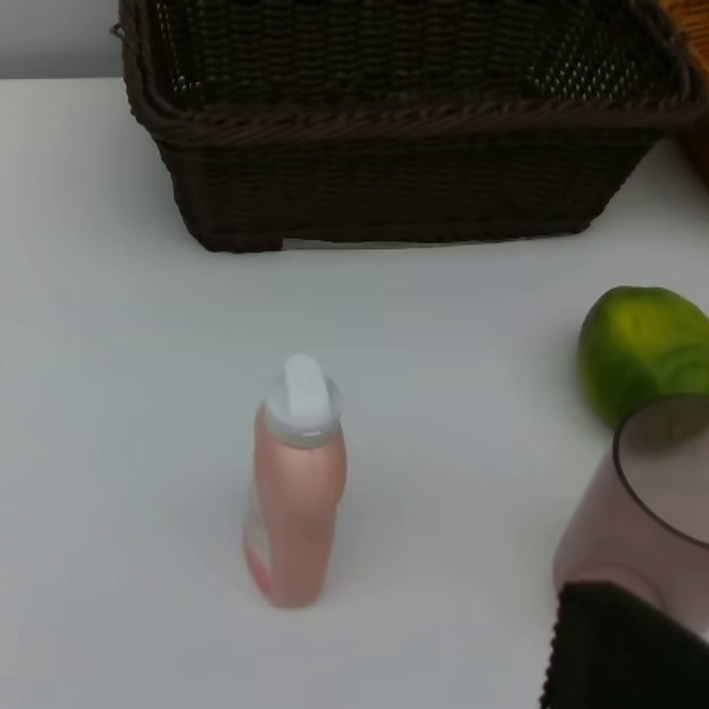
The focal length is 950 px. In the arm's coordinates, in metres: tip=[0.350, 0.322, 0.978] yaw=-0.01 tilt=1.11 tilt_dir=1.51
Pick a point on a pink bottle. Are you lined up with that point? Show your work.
Pink bottle: pixel (300, 496)
Spot straight below the gripper: below the image
Error right in the image ~ 0.046 m
Error up in the image ~ 0.132 m
Image right, in the arm's axes = (cos(yaw), sin(yaw)) = (cos(-0.01), sin(-0.01)) = (1.000, -0.010)
Image up, in the arm's axes = (-sin(yaw), cos(yaw)) = (0.010, 1.000)
Move = error right * image right + error up * image up = 0.046 * (1.000, -0.010) + 0.132 * (0.010, 1.000) = (0.047, 0.132) m
New position = tip + move = (0.350, 0.322) + (0.047, 0.132) = (0.397, 0.454) m
Distance to move = sqrt(0.047**2 + 0.132**2) = 0.140 m
Lined up (within 0.02 m)? 0.140 >= 0.02, so no
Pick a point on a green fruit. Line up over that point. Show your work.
Green fruit: pixel (646, 351)
Spot straight below the gripper: below the image
Error right in the image ~ 0.214 m
Error up in the image ~ 0.231 m
Image right, in the arm's axes = (cos(yaw), sin(yaw)) = (cos(-0.01), sin(-0.01)) = (1.000, -0.010)
Image up, in the arm's axes = (-sin(yaw), cos(yaw)) = (0.010, 1.000)
Move = error right * image right + error up * image up = 0.214 * (1.000, -0.010) + 0.231 * (0.010, 1.000) = (0.216, 0.229) m
New position = tip + move = (0.350, 0.322) + (0.216, 0.229) = (0.566, 0.551) m
Distance to move = sqrt(0.216**2 + 0.229**2) = 0.315 m
Already lined up (within 0.02 m)? 0.315 >= 0.02, so no
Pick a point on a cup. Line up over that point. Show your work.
Cup: pixel (640, 506)
Spot straight below the gripper: below the image
Error right in the image ~ 0.159 m
Error up in the image ~ 0.122 m
Image right, in the arm's axes = (cos(yaw), sin(yaw)) = (cos(-0.01), sin(-0.01)) = (1.000, -0.010)
Image up, in the arm's axes = (-sin(yaw), cos(yaw)) = (0.010, 1.000)
Move = error right * image right + error up * image up = 0.159 * (1.000, -0.010) + 0.122 * (0.010, 1.000) = (0.160, 0.120) m
New position = tip + move = (0.350, 0.322) + (0.160, 0.120) = (0.510, 0.442) m
Distance to move = sqrt(0.160**2 + 0.120**2) = 0.200 m
Already lined up (within 0.02 m)? 0.200 >= 0.02, so no
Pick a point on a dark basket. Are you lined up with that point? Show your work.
Dark basket: pixel (395, 190)
Spot straight below the gripper: below the image
Error right in the image ~ 0.115 m
Error up in the image ~ 0.339 m
Image right, in the arm's axes = (cos(yaw), sin(yaw)) = (cos(-0.01), sin(-0.01)) = (1.000, -0.010)
Image up, in the arm's axes = (-sin(yaw), cos(yaw)) = (0.010, 1.000)
Move = error right * image right + error up * image up = 0.115 * (1.000, -0.010) + 0.339 * (0.010, 1.000) = (0.118, 0.338) m
New position = tip + move = (0.350, 0.322) + (0.118, 0.338) = (0.468, 0.660) m
Distance to move = sqrt(0.118**2 + 0.338**2) = 0.358 m
Lined up (within 0.02 m)? 0.358 >= 0.02, so no
